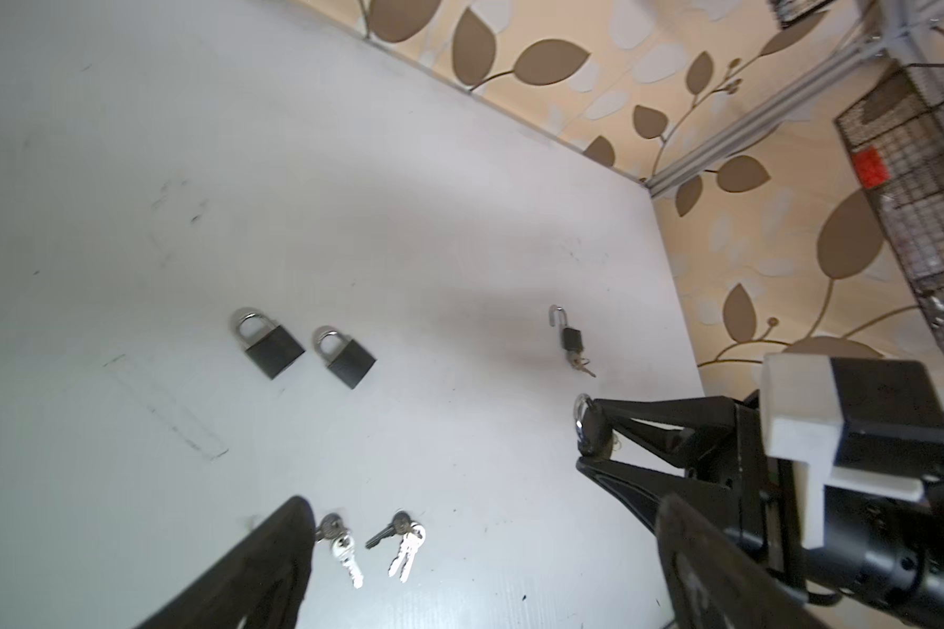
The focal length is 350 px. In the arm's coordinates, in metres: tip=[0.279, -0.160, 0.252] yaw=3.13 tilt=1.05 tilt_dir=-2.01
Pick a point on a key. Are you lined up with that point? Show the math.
Key: pixel (342, 546)
Going straight down, the gripper lands at: (300, 505)
Error right in the picture ≈ 0.036 m
Error up in the picture ≈ -0.028 m
Picture right, in the arm's axes = (cos(yaw), sin(yaw)) = (cos(3.13), sin(3.13)) = (-1.000, 0.012)
Picture up, in the arm's axes = (-sin(yaw), cos(yaw)) = (-0.012, -1.000)
Move = error right × picture right + error up × picture up = 0.036 × (-1.000, 0.012) + (-0.028) × (-0.012, -1.000) = (-0.036, 0.028) m
New position = tip + move = (0.279, -0.160) + (-0.036, 0.028) = (0.243, -0.132) m
Length of the move = √((-0.036)² + 0.028²) = 0.046 m
Lined up (within 0.02 m)? 0.046 ≥ 0.02, so no
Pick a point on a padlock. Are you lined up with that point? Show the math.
Padlock: pixel (349, 363)
Going straight down, the gripper lands at: (300, 505)
Error right in the picture ≈ 0.016 m
Error up in the picture ≈ 0.103 m
Picture right, in the arm's axes = (cos(yaw), sin(yaw)) = (cos(3.13), sin(3.13)) = (-1.000, 0.012)
Picture up, in the arm's axes = (-sin(yaw), cos(yaw)) = (-0.012, -1.000)
Move = error right × picture right + error up × picture up = 0.016 × (-1.000, 0.012) + 0.103 × (-0.012, -1.000) = (-0.017, -0.103) m
New position = tip + move = (0.279, -0.160) + (-0.017, -0.103) = (0.262, -0.263) m
Length of the move = √((-0.017)² + (-0.103)²) = 0.104 m
Lined up (within 0.02 m)? 0.104 ≥ 0.02, so no
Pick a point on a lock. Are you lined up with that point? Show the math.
Lock: pixel (275, 348)
Going straight down, the gripper lands at: (300, 505)
Error right in the picture ≈ -0.041 m
Error up in the picture ≈ 0.105 m
Picture right, in the arm's axes = (cos(yaw), sin(yaw)) = (cos(3.13), sin(3.13)) = (-1.000, 0.012)
Picture up, in the arm's axes = (-sin(yaw), cos(yaw)) = (-0.012, -1.000)
Move = error right × picture right + error up × picture up = -0.041 × (-1.000, 0.012) + 0.105 × (-0.012, -1.000) = (0.040, -0.105) m
New position = tip + move = (0.279, -0.160) + (0.040, -0.105) = (0.319, -0.265) m
Length of the move = √(0.040² + (-0.105)²) = 0.112 m
Lined up (within 0.02 m)? 0.112 ≥ 0.02, so no
